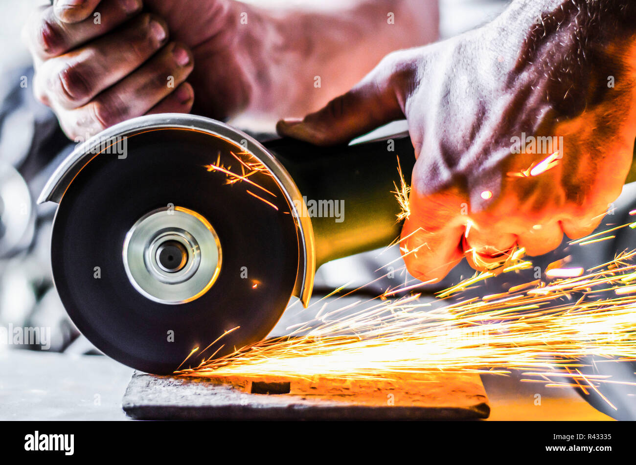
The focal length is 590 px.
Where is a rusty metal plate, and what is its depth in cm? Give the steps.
Location: (307, 397)
Opposite edges: (124, 397), (486, 397)
Size in pixels = 486 - 124 = 362 px
Physical size ≈ 17.4 cm
Depth = focal length * physical size / size in pixels = 590 * 17.4 / 362 = 28.4 cm
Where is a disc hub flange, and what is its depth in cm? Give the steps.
Location: (172, 254)
Opposite edges: (124, 250), (220, 260)
Size in pixels = sqrt((220 - 124)^2 + (260 - 250)^2) = 97 px
Physical size ≈ 4.9 cm
Depth = focal length * physical size / size in pixels = 590 * 4.9 / 97 = 29.8 cm
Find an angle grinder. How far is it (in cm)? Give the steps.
Location: (206, 231)
Opposite edges: (53, 271), (409, 172)
Size in pixels = sqrt((409 - 53)^2 + (271 - 172)^2) = 370 px
Physical size ≈ 18.7 cm
Depth = focal length * physical size / size in pixels = 590 * 18.7 / 370 = 29.8 cm
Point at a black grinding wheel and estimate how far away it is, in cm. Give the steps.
Location: (145, 193)
Opposite edges: (53, 242), (298, 260)
Size in pixels = sqrt((298 - 53)^2 + (260 - 242)^2) = 246 px
Physical size ≈ 12.4 cm
Depth = focal length * physical size / size in pixels = 590 * 12.4 / 246 = 29.7 cm
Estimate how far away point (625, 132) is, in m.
0.292
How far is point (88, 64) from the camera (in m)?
0.324
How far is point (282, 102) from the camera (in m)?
0.400
